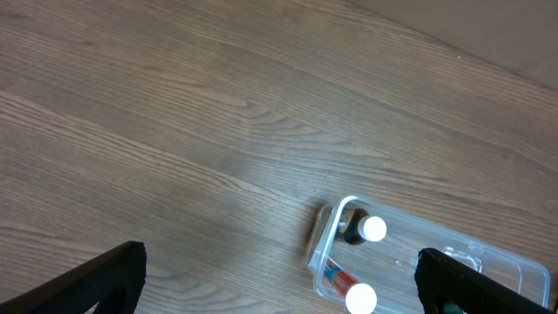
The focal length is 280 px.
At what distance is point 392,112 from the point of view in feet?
1.651

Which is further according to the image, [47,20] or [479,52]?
[479,52]

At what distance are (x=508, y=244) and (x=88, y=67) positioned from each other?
30.18 inches

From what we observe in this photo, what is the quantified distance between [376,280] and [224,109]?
0.368 m

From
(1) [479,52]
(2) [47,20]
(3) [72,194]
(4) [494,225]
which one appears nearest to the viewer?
(3) [72,194]

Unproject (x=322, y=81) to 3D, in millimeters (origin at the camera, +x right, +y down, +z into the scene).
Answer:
(73, -132, 492)

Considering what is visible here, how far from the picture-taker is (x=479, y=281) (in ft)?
0.227

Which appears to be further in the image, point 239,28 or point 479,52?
point 479,52

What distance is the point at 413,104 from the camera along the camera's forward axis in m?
0.512

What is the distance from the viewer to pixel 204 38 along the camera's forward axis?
47.3 cm

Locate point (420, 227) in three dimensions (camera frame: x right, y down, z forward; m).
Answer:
(0.237, 0.117, 0.475)

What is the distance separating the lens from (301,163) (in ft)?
1.522

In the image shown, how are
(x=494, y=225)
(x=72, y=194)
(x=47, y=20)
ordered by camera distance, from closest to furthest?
(x=72, y=194), (x=47, y=20), (x=494, y=225)

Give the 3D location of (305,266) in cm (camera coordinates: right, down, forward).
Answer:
(4.0, 17.0, 44.0)

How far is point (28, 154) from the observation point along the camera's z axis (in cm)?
40.5

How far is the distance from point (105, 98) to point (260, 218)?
0.989ft

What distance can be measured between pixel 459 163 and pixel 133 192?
0.549m

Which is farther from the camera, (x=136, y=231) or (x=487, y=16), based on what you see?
(x=487, y=16)

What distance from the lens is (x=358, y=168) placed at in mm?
477

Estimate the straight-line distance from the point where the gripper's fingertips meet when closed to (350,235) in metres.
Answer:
0.309

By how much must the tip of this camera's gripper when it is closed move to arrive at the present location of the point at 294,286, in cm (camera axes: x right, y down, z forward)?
(2.3, 16.4, 33.7)

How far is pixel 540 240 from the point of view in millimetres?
507

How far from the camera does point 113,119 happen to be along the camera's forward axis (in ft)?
1.413

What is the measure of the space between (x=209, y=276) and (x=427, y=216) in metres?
0.371

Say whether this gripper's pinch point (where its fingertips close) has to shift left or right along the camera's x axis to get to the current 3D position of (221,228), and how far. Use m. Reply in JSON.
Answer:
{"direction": "left", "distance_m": 0.089}

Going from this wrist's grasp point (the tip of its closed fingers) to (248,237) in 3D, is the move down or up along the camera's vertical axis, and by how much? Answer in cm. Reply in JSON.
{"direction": "down", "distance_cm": 8.9}

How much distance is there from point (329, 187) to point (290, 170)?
69mm
